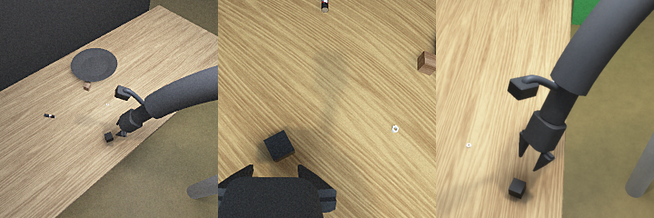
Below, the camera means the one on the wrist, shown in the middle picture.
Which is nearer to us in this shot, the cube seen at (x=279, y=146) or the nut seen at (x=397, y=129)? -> Of the two, the cube seen at (x=279, y=146) and the nut seen at (x=397, y=129), the one nearest the camera is the cube.
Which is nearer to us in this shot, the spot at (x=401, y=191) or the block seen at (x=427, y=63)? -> Of the two, the spot at (x=401, y=191) and the block seen at (x=427, y=63), the one nearest the camera is the spot at (x=401, y=191).
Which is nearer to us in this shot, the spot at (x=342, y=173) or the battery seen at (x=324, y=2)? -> Of the two, the spot at (x=342, y=173) and the battery seen at (x=324, y=2), the one nearest the camera is the spot at (x=342, y=173).
